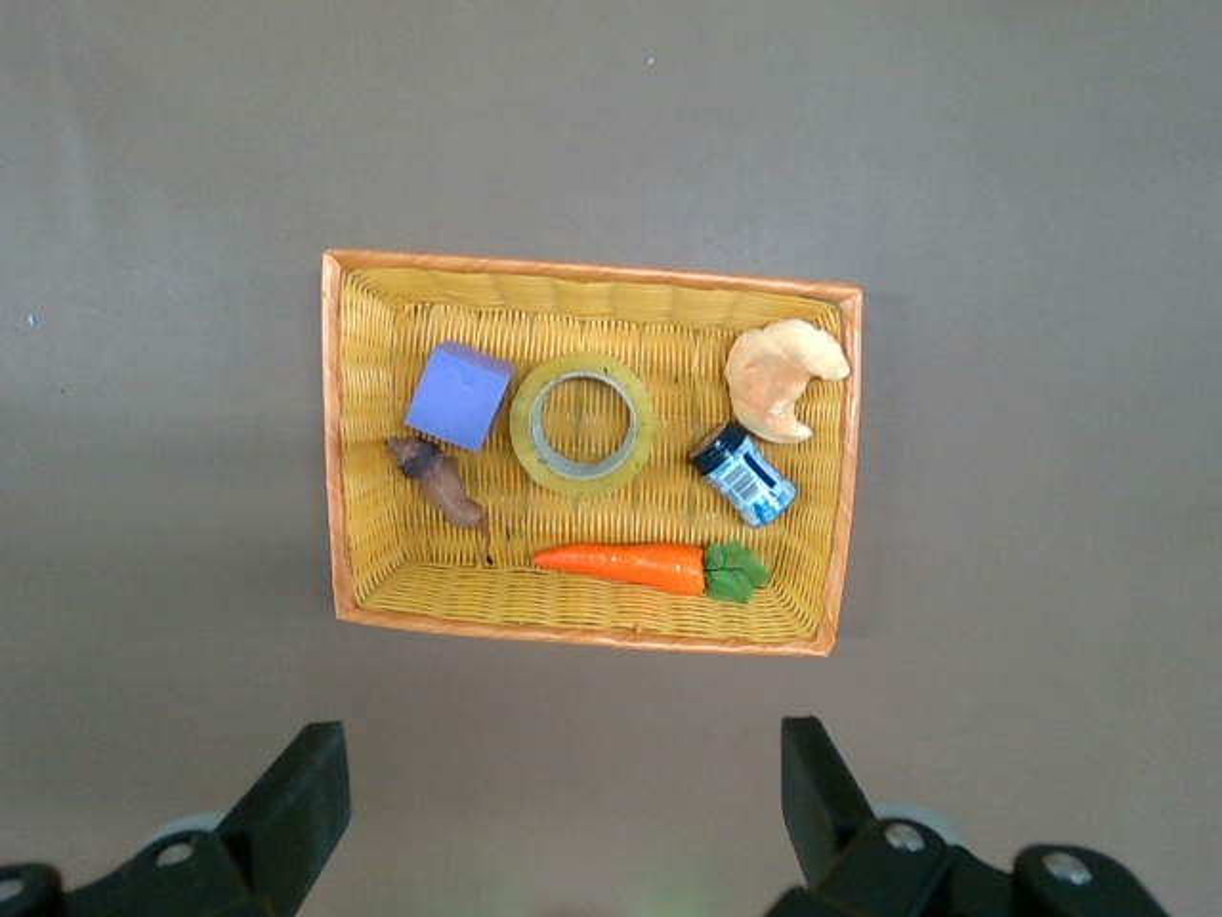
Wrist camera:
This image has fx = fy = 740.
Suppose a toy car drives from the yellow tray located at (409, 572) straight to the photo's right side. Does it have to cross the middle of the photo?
yes
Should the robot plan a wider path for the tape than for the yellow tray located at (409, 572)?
no
